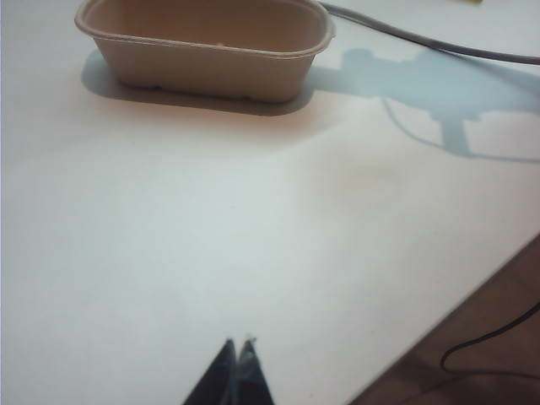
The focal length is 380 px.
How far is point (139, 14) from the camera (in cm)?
32.9
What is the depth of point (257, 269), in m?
0.202
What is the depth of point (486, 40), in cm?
41.3
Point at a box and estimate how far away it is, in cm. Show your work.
Pixel: (206, 48)
Edge pixels: (99, 51), (322, 51)
Size in the image = 322 − 99 = 223 px
Real size ≈ 15.8 cm
Distance from the camera = focal length × real size / size in the image = 380 × 15.8 / 223 = 26.9 cm
